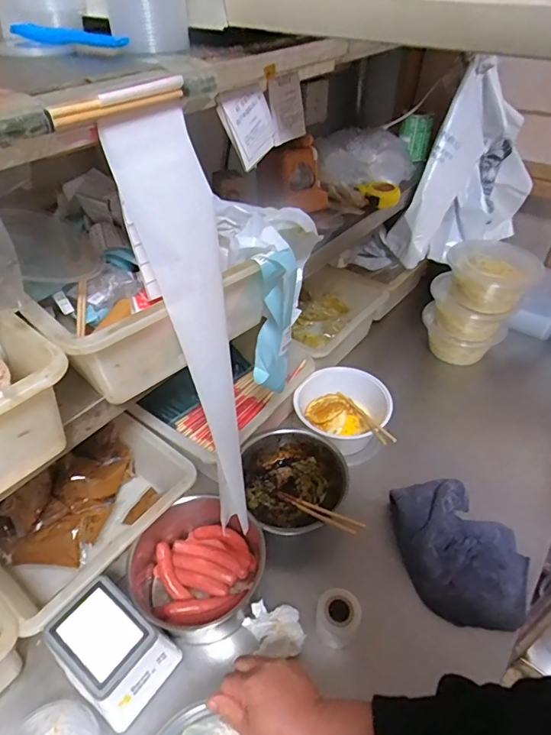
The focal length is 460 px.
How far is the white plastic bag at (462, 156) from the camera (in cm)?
94.8
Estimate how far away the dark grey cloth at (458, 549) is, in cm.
65.6
